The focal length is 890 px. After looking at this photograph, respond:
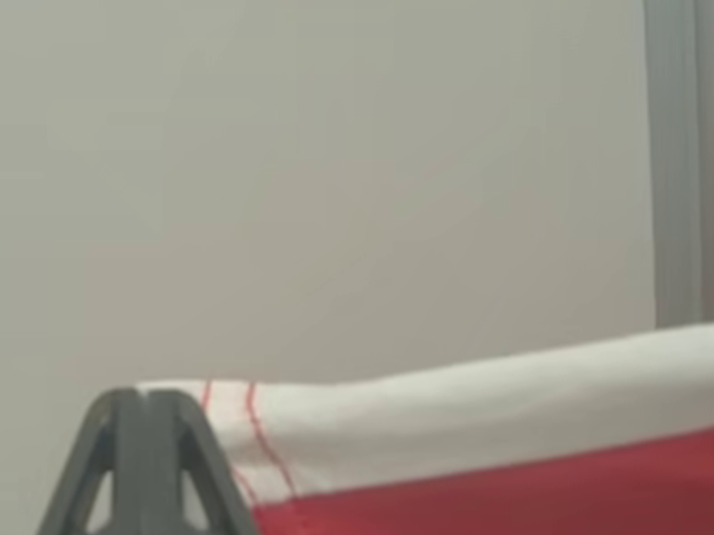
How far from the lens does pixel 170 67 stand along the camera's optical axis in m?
0.33

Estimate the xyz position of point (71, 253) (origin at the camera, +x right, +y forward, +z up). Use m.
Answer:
(-0.104, 0.316, 0.006)

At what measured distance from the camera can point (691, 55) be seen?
447 millimetres

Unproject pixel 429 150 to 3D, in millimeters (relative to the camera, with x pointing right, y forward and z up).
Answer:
(27, 382, 47)

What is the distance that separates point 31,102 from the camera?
0.993 ft

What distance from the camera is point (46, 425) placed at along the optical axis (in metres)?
0.32

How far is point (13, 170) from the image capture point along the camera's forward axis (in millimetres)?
302

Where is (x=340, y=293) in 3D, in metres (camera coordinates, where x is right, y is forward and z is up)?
(-0.008, 0.371, -0.011)

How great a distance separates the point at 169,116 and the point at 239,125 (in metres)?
0.03

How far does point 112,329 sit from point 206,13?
12.2 centimetres

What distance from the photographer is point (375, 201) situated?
373 mm

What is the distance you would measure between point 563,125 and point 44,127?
0.22 metres

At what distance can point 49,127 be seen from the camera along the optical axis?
12.08 inches

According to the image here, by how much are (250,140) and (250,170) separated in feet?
0.04

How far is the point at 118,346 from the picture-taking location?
328mm

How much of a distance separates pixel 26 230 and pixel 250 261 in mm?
88

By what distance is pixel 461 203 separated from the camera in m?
0.39

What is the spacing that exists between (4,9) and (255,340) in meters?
0.15
